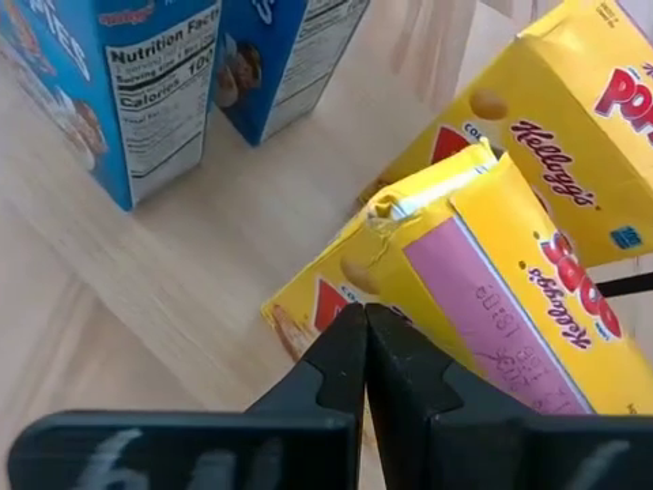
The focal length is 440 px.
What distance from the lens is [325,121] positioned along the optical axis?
0.236 meters

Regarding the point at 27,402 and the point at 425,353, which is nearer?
the point at 425,353

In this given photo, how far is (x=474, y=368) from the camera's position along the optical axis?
0.287ft

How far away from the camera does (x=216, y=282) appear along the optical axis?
0.650ft

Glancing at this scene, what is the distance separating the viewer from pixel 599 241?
0.440ft

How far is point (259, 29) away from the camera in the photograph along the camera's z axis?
0.155 meters

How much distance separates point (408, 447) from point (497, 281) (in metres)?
0.034

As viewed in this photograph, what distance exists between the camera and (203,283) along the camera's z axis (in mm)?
196

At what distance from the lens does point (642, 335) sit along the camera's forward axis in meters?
0.315

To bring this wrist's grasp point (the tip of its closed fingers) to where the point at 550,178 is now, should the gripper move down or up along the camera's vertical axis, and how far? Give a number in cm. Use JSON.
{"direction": "up", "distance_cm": 4.0}

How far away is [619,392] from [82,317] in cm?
21.9

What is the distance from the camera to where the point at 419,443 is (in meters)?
0.063

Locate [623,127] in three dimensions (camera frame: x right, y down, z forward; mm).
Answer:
(80, -32, 118)

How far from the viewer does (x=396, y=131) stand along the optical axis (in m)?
0.247

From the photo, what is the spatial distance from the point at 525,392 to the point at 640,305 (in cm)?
30.8

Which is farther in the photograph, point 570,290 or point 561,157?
point 561,157

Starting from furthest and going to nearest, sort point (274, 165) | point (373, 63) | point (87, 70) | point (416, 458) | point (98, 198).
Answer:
1. point (373, 63)
2. point (274, 165)
3. point (98, 198)
4. point (87, 70)
5. point (416, 458)

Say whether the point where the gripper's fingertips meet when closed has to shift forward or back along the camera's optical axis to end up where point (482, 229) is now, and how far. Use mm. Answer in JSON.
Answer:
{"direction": "back", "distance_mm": 26}

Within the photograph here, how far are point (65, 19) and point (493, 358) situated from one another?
0.412 ft

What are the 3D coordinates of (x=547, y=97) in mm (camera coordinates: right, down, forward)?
(61, -41, 121)

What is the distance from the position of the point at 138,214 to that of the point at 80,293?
0.188ft

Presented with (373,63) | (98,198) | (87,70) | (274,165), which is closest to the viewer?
(87,70)

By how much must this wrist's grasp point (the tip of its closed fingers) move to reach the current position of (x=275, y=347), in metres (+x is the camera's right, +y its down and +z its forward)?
(-0.033, 0.026, 0.089)

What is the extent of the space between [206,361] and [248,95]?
116 millimetres

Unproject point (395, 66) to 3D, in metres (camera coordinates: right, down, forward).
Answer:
(0.049, -0.128, 0.315)

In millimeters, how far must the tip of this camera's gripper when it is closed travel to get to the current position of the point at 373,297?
10

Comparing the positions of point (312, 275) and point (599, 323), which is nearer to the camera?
point (599, 323)
